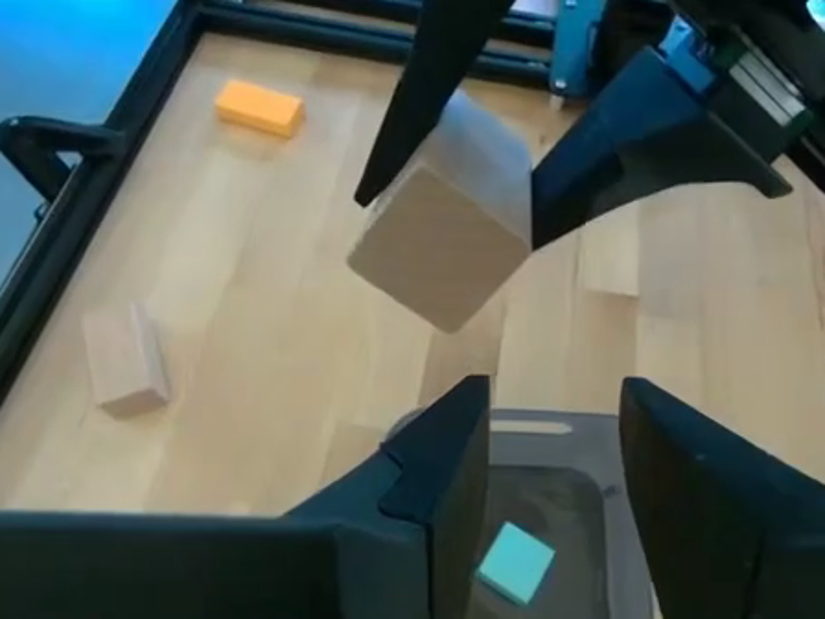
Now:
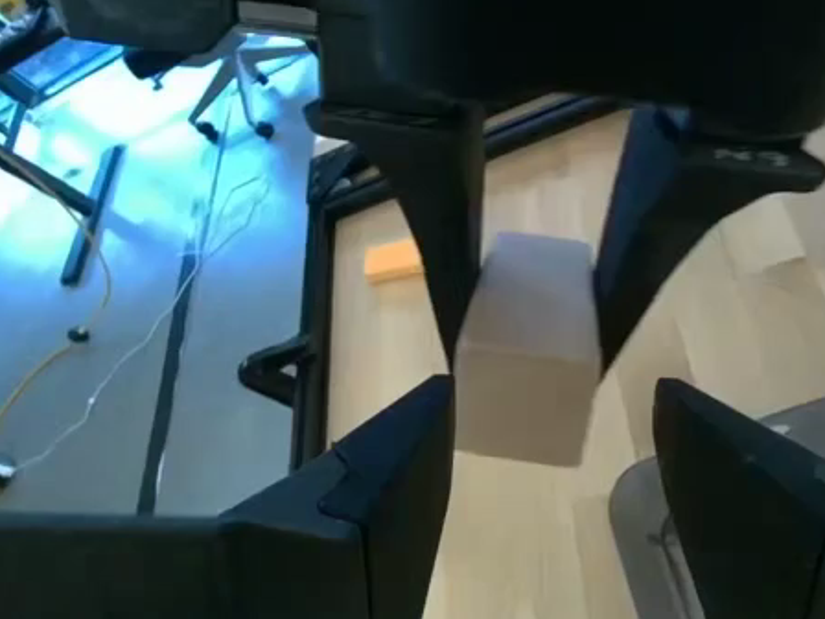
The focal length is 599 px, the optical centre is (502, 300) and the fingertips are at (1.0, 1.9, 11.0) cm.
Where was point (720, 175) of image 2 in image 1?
[725, 142]
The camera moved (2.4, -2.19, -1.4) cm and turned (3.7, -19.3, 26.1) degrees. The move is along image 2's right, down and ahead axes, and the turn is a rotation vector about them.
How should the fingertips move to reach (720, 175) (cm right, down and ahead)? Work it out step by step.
Same point in image 1: (725, 142)
Lens distortion: small
With the camera's turn undone = (725, 142) rotated by (-3.7, 19.3, -26.1) degrees = (873, 13)
Parallax in y = 13 − 175 = -162 px
Pixels from centre = 13 − 300 = -287 px
Depth = (focal length × move down − pixels from centre × move ahead) ÷ parallax = (599 × (-2.19) − (-287) × (-1.4)) ÷ (-162) = (-1311.81 − 401.8) ÷ (-162) = -1713.61 ÷ (-162) = 10.6 cm
Right of the camera = (x − centre x) × depth ÷ focal length = (720 − 502) × 10.6 ÷ 599 = 3.9 cm
Down from the camera = (y − centre y) × depth ÷ focal length = (175 − 300) × 10.6 ÷ 599 = -2.2 cm
Offset = (right, down, depth) − fingertips = (3.9, -2.2, 10.6) − (1.0, 1.9, 11.0) = (2.9, -4.1, -0.4) cm
Would the fingertips close on that exact spot? no
